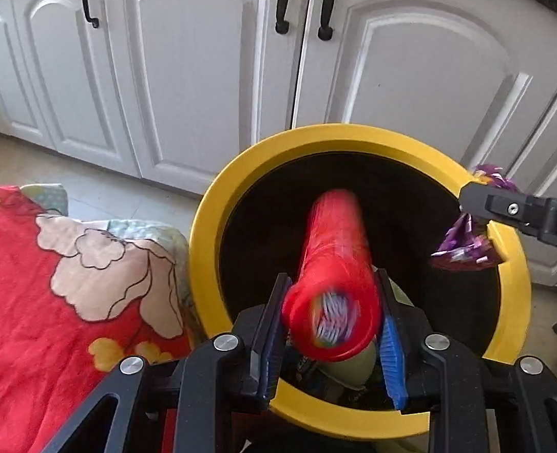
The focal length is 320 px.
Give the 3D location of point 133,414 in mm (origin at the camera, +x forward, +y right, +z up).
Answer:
(57, -34, -42)

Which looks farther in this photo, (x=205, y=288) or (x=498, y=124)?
(x=498, y=124)

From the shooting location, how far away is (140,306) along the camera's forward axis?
141mm

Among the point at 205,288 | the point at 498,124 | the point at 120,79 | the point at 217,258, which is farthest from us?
the point at 120,79

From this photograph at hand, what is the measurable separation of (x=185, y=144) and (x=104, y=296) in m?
0.57

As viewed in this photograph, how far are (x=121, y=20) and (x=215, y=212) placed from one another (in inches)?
19.24

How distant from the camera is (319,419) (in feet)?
0.49

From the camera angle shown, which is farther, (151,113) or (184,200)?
(184,200)

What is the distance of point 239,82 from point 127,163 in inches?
17.80

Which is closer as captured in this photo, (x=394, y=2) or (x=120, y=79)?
(x=394, y=2)

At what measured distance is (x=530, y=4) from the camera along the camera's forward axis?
228 millimetres

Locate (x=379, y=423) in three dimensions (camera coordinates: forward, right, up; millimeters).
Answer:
(148, 52, -113)

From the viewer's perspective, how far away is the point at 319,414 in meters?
0.15

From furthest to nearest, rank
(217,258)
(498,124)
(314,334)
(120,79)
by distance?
(120,79)
(498,124)
(217,258)
(314,334)

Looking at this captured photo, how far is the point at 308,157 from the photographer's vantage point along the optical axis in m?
0.30

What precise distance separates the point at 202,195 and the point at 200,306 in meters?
0.67

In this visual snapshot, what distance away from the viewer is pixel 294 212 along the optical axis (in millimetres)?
328

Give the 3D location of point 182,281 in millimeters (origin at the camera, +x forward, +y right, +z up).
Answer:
(184, -59, -33)

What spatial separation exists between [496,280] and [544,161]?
353mm

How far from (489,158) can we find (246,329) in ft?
1.72

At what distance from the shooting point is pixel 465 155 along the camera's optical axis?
1.496 ft

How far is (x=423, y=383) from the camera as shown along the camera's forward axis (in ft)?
0.21

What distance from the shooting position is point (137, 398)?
62 millimetres
